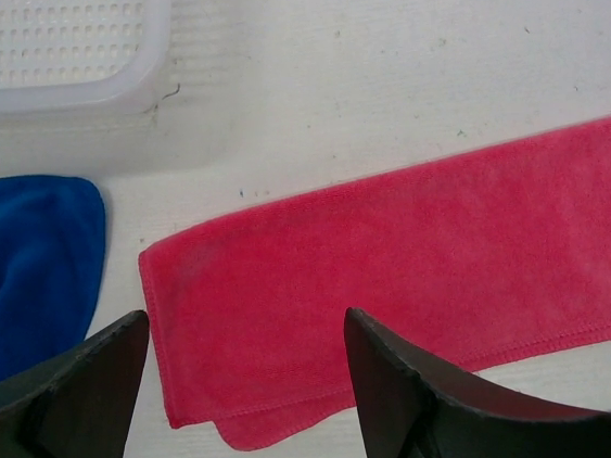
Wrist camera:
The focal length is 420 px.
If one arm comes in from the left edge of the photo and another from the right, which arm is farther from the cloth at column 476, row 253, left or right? left
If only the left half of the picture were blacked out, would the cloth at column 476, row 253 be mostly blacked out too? no
